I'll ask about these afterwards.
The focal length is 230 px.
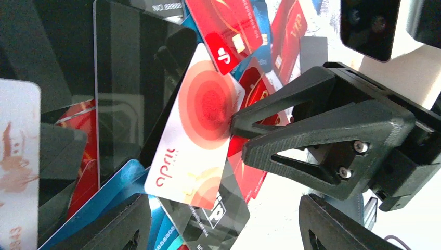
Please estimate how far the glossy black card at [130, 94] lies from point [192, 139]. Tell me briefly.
My estimate is 4.2 cm.

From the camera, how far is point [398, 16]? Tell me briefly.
It's 10.9 cm away.

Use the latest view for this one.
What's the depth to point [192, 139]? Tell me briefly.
Around 12.8 cm.

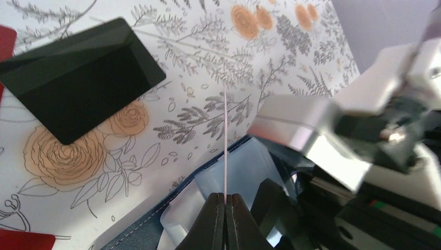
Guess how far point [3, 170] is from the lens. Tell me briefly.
It's 11.0 cm away.

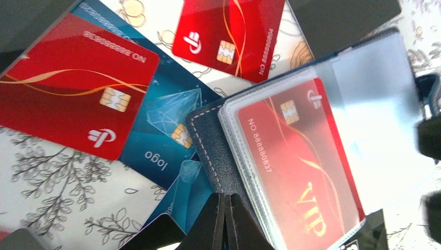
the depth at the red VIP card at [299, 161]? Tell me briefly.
The camera is 11.3 cm from the red VIP card at [299, 161].

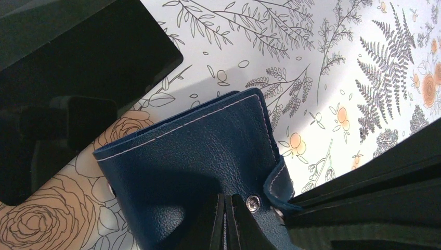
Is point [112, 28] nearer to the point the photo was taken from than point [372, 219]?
No

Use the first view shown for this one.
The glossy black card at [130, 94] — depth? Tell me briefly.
10.2 cm from the camera.

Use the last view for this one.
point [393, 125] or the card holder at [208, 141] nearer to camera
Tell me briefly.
The card holder at [208, 141], by the look of it.

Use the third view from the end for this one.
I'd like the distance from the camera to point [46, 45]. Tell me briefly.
13.1 cm or so.

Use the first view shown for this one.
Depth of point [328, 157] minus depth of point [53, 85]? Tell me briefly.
My estimate is 6.8 cm.

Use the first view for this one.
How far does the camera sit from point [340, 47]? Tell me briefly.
I'd say 33.3 cm.

